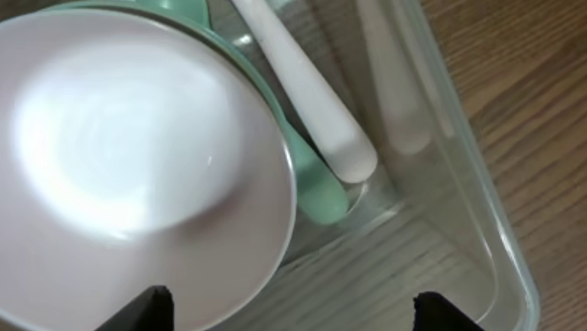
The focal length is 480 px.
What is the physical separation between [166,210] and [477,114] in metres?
0.15

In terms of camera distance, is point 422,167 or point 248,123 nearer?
point 248,123

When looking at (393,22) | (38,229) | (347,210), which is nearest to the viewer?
(38,229)

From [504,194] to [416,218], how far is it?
47 millimetres

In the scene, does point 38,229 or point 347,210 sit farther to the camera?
point 347,210

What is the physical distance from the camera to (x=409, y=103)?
225mm

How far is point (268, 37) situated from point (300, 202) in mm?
79

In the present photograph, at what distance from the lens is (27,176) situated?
18.0cm

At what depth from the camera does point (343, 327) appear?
255 mm

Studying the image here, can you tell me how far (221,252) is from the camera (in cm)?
18.5

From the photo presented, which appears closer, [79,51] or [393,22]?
[79,51]

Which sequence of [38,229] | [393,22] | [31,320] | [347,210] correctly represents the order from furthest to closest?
[347,210]
[393,22]
[38,229]
[31,320]

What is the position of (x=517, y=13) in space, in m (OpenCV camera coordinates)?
(0.105, -0.071, 0.217)

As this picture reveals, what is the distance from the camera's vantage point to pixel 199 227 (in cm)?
19.4

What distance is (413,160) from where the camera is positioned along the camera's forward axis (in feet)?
0.76

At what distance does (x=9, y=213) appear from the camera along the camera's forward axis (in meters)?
0.17

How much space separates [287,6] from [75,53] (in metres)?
0.09

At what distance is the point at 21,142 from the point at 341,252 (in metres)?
0.15

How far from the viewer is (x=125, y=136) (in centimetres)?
18.6

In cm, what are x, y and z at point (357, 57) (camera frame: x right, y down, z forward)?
(3.0, -5.0, 21.8)

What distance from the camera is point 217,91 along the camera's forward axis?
6.91 inches

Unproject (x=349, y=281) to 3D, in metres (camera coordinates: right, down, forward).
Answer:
(0.029, 0.060, 0.248)

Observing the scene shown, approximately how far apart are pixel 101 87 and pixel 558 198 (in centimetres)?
22.3
